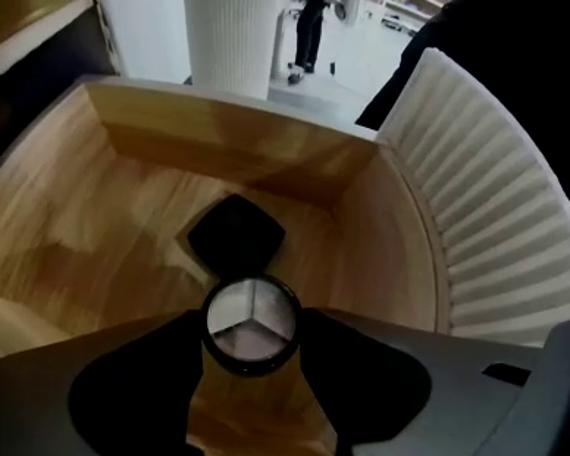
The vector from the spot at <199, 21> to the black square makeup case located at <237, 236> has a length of 59.2 cm.
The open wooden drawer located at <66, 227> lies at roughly 16.0 cm from the camera.
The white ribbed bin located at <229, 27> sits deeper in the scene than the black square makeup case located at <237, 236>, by 22.7 cm.
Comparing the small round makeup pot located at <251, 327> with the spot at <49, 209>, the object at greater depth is the spot at <49, 209>.
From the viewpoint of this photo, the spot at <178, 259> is 18.8 cm away.
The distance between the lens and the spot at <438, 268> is 12.8 cm.
